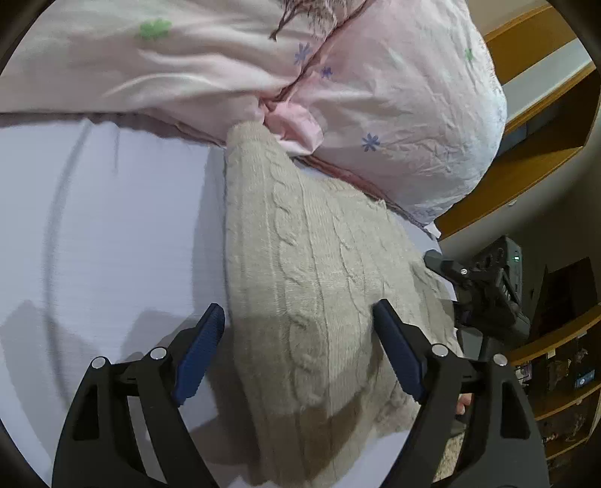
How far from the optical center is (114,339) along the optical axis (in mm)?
74

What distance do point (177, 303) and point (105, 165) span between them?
9.9 centimetres

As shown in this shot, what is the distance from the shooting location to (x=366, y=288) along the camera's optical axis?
0.402 feet

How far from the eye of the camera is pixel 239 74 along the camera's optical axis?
0.431 feet

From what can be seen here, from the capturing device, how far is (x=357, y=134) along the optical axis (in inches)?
8.72

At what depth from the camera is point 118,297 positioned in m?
0.084

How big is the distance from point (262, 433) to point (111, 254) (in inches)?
4.42

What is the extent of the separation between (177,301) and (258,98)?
16.1cm

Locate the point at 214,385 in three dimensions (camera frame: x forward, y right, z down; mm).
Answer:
(94, -41, 67)

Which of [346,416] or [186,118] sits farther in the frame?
[186,118]

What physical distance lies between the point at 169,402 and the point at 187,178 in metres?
0.135

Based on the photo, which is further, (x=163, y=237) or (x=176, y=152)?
(x=176, y=152)

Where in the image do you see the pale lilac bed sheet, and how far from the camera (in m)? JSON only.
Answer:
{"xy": [113, 233], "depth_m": 0.093}

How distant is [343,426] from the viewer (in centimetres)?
8.1

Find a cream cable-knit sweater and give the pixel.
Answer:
[312,278]

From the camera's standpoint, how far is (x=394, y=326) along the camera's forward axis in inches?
3.66

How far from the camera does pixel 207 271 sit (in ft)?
0.401

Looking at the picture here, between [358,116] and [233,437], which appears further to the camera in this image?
[358,116]

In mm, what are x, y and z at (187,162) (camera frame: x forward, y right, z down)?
(144, -78, -61)
